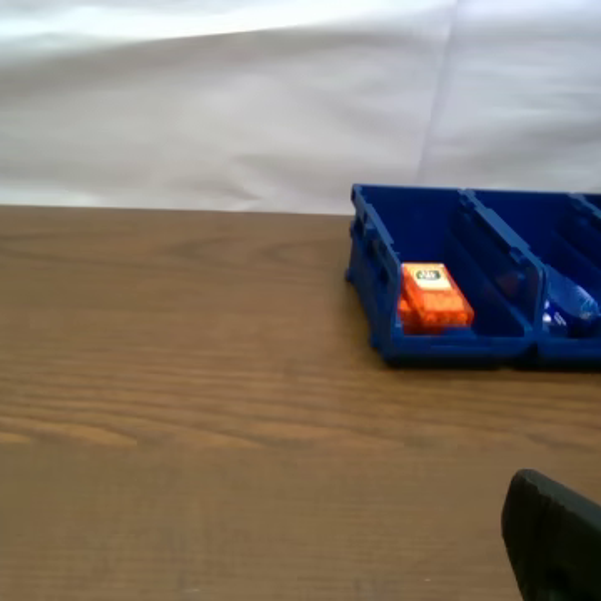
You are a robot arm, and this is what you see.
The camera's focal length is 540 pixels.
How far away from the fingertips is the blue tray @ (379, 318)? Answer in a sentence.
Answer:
The gap is 0.306 meters.
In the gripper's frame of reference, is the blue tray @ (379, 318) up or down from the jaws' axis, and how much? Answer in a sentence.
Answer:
It's 0.107 meters down.
